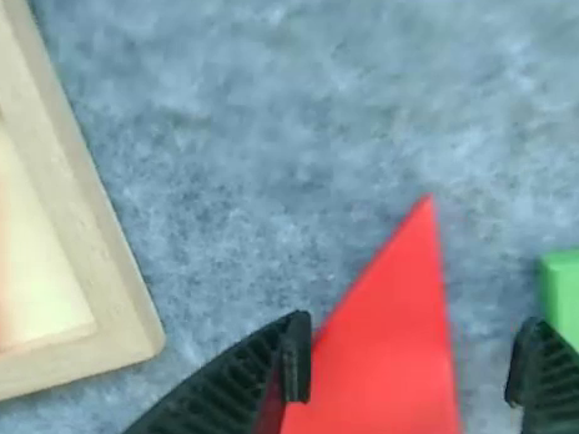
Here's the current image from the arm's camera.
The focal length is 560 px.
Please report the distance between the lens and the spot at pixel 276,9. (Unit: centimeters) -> 10.9 cm
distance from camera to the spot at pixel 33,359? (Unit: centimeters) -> 13.1 cm
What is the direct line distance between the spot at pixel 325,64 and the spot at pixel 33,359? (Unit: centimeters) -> 9.1 cm
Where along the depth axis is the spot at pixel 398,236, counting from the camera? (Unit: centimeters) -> 11.1 cm
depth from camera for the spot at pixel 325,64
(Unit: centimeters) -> 11.0 cm
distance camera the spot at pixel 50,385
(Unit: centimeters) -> 13.2 cm
